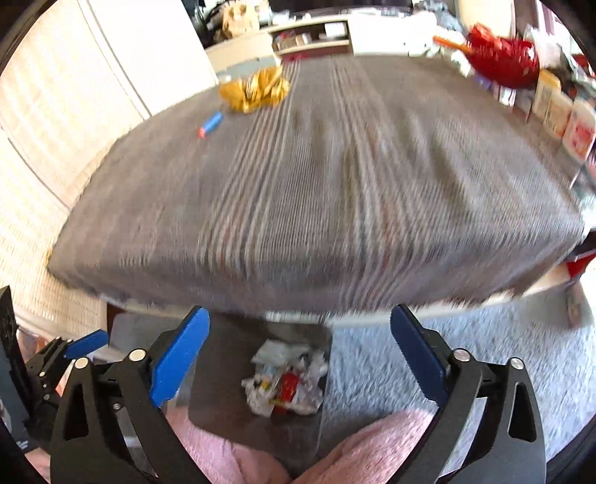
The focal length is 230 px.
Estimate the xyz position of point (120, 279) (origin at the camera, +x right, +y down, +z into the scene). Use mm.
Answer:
(-240, 47, 241)

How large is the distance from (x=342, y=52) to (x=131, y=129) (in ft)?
4.573

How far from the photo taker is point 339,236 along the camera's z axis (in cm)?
15.7

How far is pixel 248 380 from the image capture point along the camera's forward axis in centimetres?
44.8

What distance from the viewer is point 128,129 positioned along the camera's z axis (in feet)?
1.980

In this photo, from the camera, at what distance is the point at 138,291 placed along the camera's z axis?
274 mm

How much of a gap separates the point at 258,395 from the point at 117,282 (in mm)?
333

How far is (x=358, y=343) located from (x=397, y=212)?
1.291 feet

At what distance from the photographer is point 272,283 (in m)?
0.189

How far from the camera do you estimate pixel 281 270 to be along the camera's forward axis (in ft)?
0.551

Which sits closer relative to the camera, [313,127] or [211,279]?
[211,279]

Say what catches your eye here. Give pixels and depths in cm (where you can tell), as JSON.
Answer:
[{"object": "crumpled yellow wrapper", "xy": [255, 89], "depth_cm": 27.4}, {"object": "red bowl", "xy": [503, 59]}]

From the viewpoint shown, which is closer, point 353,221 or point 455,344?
point 353,221

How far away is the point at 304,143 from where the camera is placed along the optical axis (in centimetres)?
22.3

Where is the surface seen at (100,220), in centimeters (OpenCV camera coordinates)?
(-32.9, -4.1, 27.7)

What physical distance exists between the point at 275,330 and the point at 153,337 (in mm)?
432

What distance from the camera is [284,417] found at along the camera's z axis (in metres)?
0.376

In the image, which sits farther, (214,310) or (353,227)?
(214,310)
